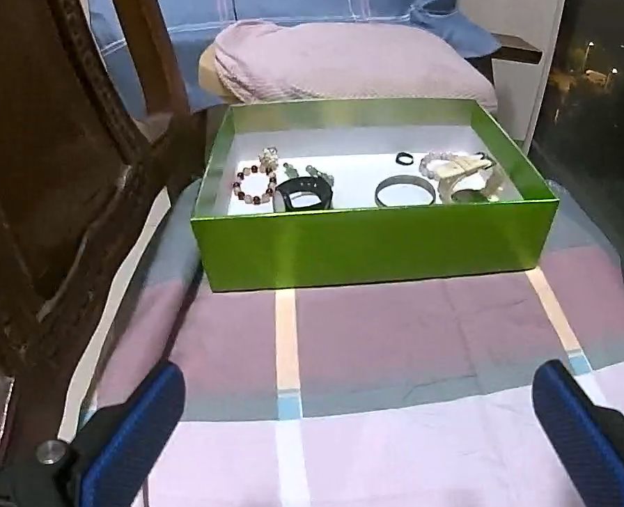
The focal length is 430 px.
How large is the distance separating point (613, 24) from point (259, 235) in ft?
3.654

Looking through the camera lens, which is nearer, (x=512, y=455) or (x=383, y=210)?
(x=512, y=455)

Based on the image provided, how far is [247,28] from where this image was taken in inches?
24.31

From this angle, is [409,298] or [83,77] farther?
[409,298]

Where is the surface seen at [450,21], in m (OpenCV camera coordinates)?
(0.323, -0.561, 0.885)

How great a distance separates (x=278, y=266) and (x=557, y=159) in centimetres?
118.2

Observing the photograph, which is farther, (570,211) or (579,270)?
(570,211)

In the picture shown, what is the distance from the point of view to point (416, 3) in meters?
0.917

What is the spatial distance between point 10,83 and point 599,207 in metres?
1.225

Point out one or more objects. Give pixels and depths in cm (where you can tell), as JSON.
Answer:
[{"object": "black band", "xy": [305, 196]}, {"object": "cream watch", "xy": [465, 179]}, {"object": "grey bangle", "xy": [406, 193]}, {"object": "pale pink bead bracelet", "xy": [435, 161]}, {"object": "green box", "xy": [375, 248], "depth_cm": 30.6}]

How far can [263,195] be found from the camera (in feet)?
1.376

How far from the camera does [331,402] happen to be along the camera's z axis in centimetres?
25.8

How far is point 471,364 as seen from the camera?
0.270 m

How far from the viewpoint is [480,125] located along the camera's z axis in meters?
0.422

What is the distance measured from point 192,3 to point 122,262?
84.5cm

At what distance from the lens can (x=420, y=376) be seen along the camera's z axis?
268 mm

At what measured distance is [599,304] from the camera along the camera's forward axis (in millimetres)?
293

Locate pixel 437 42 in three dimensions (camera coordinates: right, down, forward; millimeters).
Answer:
(200, -348, 623)
